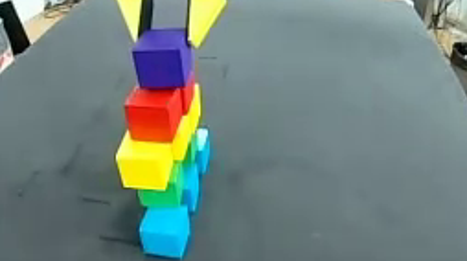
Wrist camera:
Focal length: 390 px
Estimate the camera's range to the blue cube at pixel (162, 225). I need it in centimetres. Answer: 28 cm
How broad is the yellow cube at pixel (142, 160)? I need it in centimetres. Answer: 4 cm
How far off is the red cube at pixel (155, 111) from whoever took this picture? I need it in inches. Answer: 9 in
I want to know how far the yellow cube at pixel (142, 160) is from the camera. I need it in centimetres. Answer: 25 cm
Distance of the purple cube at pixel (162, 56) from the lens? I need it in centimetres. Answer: 23 cm
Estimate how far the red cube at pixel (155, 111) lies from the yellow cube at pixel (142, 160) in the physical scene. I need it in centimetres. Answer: 3 cm
